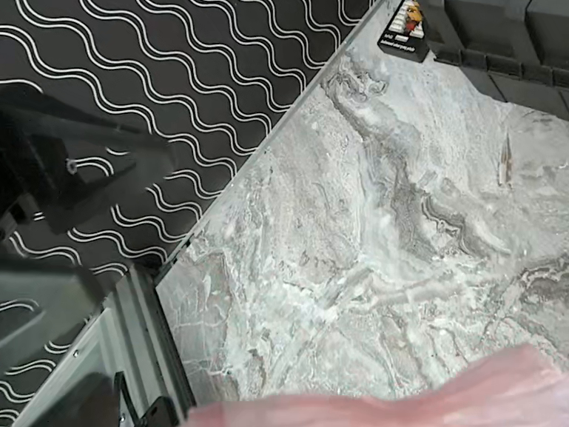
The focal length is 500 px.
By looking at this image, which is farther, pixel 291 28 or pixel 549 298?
pixel 291 28

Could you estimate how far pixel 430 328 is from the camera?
464 millimetres

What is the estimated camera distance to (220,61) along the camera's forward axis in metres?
0.656

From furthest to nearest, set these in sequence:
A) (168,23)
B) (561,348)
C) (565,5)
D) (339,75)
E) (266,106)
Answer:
1. (266,106)
2. (339,75)
3. (168,23)
4. (561,348)
5. (565,5)

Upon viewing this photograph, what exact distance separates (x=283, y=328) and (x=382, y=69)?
31.1cm

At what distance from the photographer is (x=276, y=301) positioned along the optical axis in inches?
23.38

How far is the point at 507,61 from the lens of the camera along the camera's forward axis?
0.369 m

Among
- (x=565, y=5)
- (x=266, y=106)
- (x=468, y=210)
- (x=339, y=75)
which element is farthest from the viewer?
(x=266, y=106)

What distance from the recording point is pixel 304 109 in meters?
0.670

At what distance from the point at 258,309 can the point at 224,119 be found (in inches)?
9.96

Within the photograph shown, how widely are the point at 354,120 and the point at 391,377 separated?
27.7 cm

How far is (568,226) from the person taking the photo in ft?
1.337

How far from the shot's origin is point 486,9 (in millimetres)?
337

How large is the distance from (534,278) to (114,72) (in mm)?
501

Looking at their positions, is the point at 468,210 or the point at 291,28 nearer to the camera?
the point at 468,210

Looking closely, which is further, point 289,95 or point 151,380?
point 289,95

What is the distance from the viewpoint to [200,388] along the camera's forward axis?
0.626m

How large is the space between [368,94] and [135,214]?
0.359m

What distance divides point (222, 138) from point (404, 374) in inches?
15.76

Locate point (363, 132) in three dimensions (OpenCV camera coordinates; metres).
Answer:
(0.097, -0.094, 0.591)

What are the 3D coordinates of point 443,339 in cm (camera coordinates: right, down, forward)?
(14.5, 10.2, 45.4)

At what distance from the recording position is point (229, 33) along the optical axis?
0.638 meters

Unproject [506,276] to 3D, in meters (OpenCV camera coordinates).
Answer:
(0.197, 0.051, 0.431)
